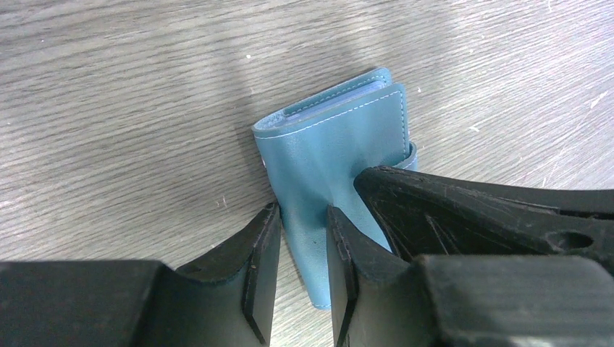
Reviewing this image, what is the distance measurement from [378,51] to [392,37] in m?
0.011

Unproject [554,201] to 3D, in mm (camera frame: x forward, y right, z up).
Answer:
(103, 82, -9)

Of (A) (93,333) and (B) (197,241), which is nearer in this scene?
(A) (93,333)

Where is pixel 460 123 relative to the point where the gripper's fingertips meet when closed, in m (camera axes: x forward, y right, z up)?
(0.051, 0.102, 0.051)

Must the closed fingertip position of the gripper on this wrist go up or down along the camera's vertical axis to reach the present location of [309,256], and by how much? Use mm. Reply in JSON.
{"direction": "down", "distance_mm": 22}

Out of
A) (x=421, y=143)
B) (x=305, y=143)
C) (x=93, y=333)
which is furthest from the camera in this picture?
(x=421, y=143)

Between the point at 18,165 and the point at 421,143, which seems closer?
the point at 18,165

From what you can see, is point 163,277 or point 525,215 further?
point 525,215

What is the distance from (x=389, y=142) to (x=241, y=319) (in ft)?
0.370

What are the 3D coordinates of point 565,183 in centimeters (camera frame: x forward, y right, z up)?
(29.6, 24.7, -0.9)

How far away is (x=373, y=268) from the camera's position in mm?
75

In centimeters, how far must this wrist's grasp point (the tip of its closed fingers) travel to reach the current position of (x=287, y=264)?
3.6

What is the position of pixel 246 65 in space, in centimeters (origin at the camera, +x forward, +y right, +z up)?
(12.7, -2.5, 4.5)

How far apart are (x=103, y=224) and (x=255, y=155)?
0.065 m

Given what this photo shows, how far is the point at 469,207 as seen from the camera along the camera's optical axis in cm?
10.6

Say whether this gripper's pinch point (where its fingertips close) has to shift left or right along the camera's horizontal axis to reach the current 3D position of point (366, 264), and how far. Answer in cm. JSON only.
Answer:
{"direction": "right", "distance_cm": 1.8}

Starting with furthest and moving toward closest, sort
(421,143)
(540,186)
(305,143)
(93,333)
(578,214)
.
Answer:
(540,186) > (421,143) > (305,143) > (578,214) > (93,333)

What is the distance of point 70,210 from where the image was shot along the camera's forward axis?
11.3 cm

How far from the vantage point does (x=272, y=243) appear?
0.114 metres

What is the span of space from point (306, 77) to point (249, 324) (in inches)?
4.16

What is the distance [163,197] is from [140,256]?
1.06 inches

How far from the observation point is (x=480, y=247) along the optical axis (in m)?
0.105

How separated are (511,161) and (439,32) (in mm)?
131

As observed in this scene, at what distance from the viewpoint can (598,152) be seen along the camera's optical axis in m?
0.311

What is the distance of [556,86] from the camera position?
24.1cm

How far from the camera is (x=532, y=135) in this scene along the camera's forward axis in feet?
0.801

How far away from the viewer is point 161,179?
125mm
